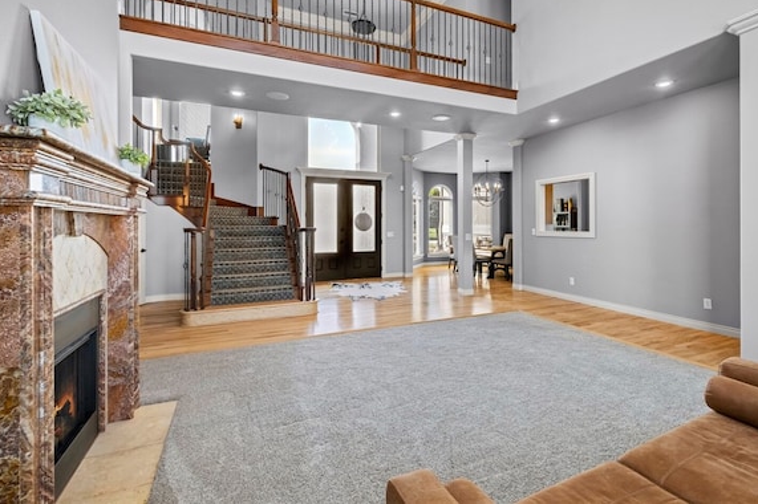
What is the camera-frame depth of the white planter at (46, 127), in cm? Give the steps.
Edge pixels: (27, 119), (68, 133)
Physical size across the line of sight ≈ 18.3 cm
Apparent size = √((68 - 27)² + (133 - 119)²) = 43 px
Focal length ≈ 390 px
Distance = focal length · physical size / apparent size = 390 · 18.3 / 43 = 166.0 cm
